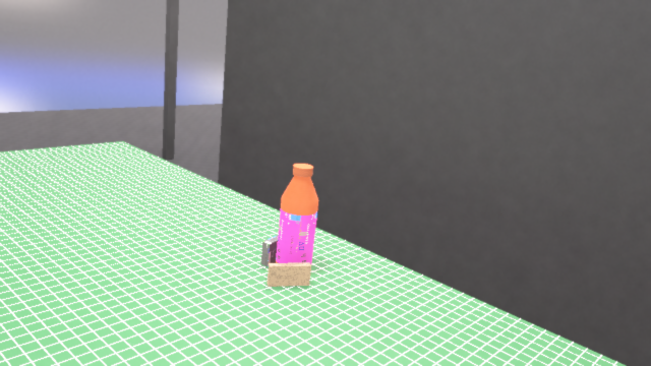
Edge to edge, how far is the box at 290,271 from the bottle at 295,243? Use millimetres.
18
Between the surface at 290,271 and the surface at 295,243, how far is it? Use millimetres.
46
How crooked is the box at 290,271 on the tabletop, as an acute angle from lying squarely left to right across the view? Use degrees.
15
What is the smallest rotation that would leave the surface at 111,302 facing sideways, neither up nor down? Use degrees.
90
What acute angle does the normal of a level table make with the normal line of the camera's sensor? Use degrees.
74
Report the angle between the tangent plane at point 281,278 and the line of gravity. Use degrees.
0
